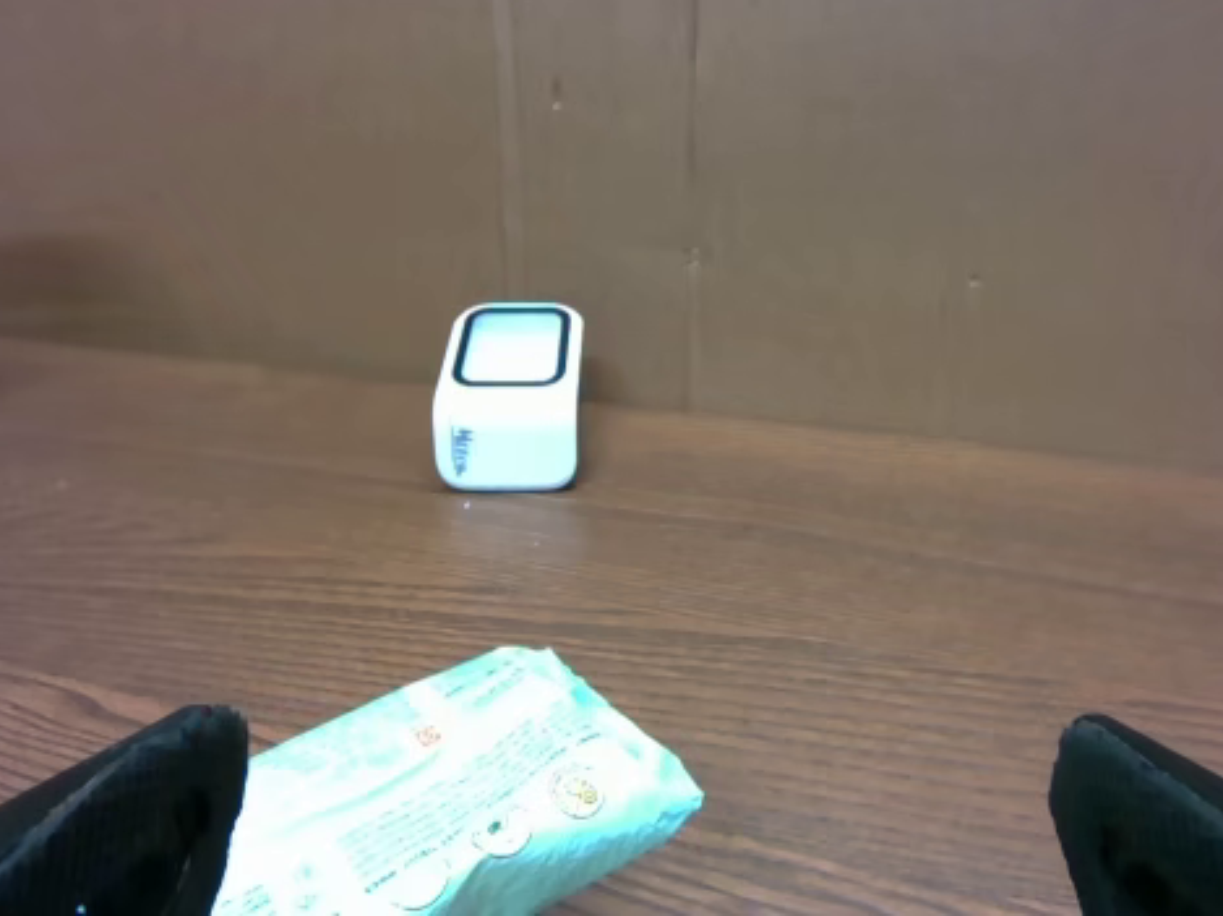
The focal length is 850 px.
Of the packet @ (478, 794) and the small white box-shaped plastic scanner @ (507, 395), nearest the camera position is the packet.
